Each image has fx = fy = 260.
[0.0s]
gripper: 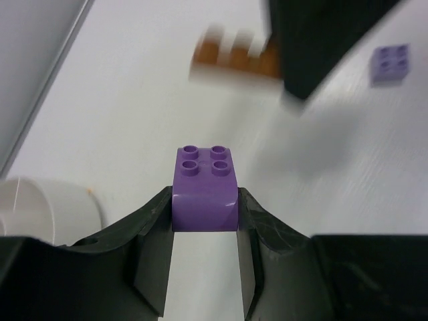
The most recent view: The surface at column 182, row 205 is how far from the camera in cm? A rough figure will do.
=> About 12 cm.
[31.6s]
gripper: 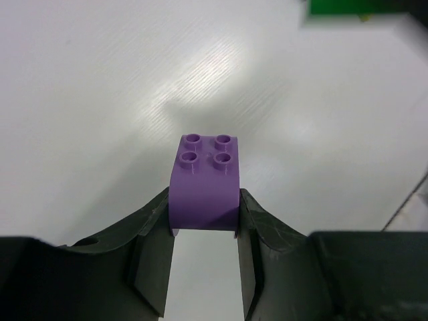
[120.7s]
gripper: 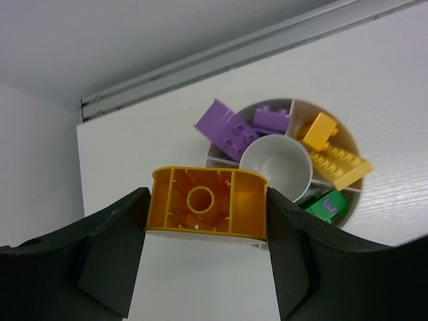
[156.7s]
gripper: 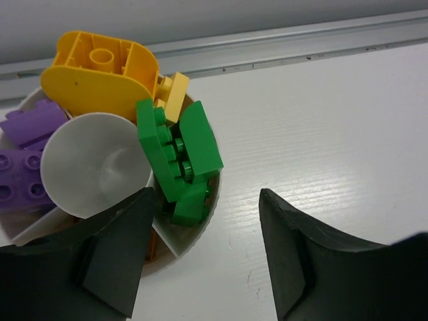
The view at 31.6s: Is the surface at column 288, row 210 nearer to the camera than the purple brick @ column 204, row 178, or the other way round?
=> The purple brick @ column 204, row 178 sits closer.
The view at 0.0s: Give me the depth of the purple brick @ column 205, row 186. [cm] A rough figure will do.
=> Close to 13 cm.
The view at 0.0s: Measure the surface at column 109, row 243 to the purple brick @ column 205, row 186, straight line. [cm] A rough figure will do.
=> 6 cm
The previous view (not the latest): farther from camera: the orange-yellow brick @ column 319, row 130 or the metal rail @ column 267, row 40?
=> The more distant is the metal rail.
